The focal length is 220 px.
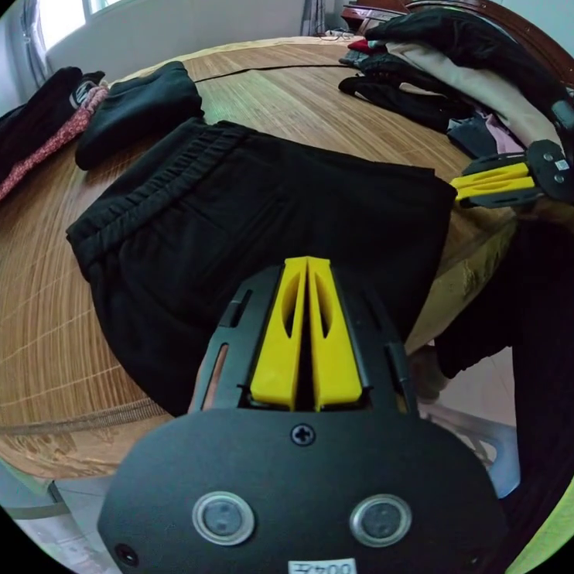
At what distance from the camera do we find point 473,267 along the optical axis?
10.94 inches

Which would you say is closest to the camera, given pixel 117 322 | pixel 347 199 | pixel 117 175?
pixel 117 322

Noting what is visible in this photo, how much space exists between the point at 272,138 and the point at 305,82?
505 millimetres

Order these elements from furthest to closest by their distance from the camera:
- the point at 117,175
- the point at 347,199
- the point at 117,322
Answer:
the point at 117,175 → the point at 347,199 → the point at 117,322

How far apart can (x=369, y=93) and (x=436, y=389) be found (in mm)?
1072

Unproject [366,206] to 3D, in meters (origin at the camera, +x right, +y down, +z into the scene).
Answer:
(0.106, -0.107, 0.265)

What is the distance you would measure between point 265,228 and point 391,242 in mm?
154

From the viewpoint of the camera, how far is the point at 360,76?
0.501 m

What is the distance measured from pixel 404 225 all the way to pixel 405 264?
0.058 metres

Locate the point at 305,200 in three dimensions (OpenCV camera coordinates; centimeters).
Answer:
(2.4, -11.3, 27.0)

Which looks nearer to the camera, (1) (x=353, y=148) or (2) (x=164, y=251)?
(2) (x=164, y=251)

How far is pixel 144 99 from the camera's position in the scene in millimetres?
349

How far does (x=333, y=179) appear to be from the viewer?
0.944ft

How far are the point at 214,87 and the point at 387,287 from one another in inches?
32.65

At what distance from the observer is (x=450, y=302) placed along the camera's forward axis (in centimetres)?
28.1

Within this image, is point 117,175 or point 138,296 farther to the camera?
point 117,175

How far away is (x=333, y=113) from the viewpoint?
1.402 feet

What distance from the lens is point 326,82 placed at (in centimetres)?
54.3

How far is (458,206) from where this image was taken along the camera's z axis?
0.293 m

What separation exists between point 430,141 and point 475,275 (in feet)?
1.186

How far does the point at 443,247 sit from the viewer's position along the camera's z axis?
0.790 feet

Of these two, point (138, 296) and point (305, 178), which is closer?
point (138, 296)

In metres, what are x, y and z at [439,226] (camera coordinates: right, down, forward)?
(0.211, -0.080, 0.247)
